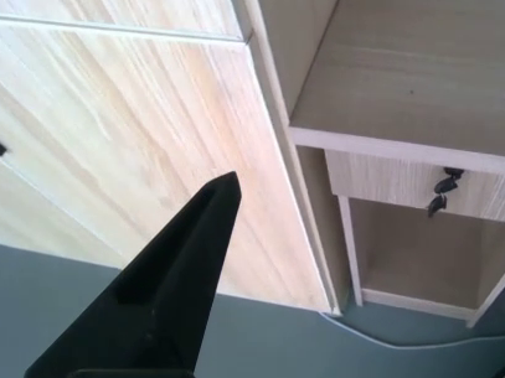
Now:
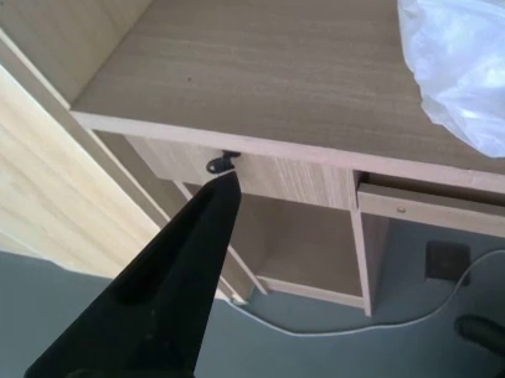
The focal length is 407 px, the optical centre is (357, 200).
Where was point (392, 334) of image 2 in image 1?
[496, 345]
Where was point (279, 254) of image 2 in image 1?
[382, 265]
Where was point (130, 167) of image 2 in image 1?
[308, 184]
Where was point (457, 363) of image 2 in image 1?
out of view
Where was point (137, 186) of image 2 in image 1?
[306, 203]
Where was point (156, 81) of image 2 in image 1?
[376, 94]
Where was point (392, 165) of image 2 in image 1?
out of view
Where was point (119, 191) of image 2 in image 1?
[291, 209]
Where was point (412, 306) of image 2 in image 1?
out of view
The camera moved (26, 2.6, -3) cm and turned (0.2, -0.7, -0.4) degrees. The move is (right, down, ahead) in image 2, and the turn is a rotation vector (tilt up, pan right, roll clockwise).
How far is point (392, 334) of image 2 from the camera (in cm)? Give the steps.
In image 1: (496, 345)
Lens distortion: small
With the camera's turn undone = (496, 345) rotated by (-0.2, 0.7, 0.4) degrees = (501, 348)
Shift in x = 501 − 392 = 109 px
Pixels from centre = 501 − 357 = 144 px
Depth = (focal length × move right − pixels from centre × move ahead) ÷ shift = (407 × 26 − 144 × (-3)) ÷ 109 = (10582 − (-432)) ÷ 109 = 11014 ÷ 109 = 101.0 cm
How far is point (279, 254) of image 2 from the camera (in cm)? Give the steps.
In image 1: (382, 265)
Lens distortion: small
With the camera's turn undone = (382, 265) rotated by (-0.2, 0.7, 0.4) degrees = (387, 267)
Shift in x = 387 − 279 = 108 px
Pixels from centre = 387 − 357 = 30 px
Depth = (focal length × move right − pixels from centre × move ahead) ÷ shift = (407 × 26 − 30 × (-3)) ÷ 108 = (10582 − (-90)) ÷ 108 = 10672 ÷ 108 = 98.8 cm
